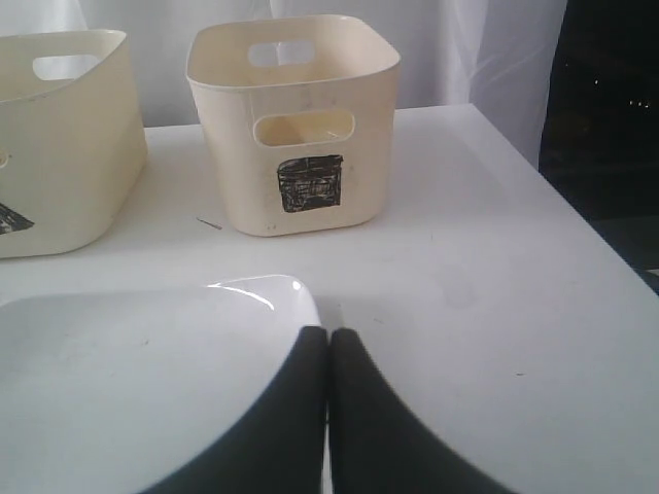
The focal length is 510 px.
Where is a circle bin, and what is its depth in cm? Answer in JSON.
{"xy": [299, 129], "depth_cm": 61.3}
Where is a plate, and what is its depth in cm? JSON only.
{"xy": [122, 383], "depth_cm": 33.1}
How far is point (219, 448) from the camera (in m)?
0.07
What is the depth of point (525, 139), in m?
0.84
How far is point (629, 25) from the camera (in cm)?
161.8
